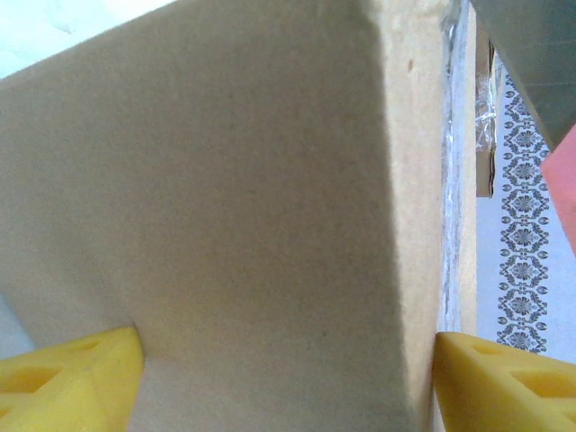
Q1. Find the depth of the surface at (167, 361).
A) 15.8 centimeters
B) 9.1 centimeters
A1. B

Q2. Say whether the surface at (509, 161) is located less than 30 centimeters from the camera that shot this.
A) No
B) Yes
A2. A

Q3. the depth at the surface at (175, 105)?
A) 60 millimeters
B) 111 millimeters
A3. A

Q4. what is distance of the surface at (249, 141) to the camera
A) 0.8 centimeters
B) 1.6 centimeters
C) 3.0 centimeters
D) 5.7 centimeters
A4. D

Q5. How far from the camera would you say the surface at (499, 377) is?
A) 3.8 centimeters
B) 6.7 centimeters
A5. B

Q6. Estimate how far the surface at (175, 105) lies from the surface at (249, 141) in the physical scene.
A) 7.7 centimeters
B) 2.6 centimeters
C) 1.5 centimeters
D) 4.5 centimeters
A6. C

